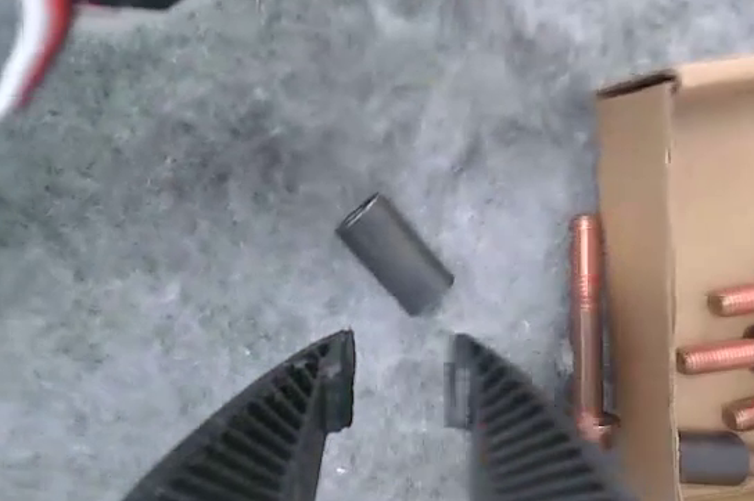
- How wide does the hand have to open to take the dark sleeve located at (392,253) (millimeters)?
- 18 mm
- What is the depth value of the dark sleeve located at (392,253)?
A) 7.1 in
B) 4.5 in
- A
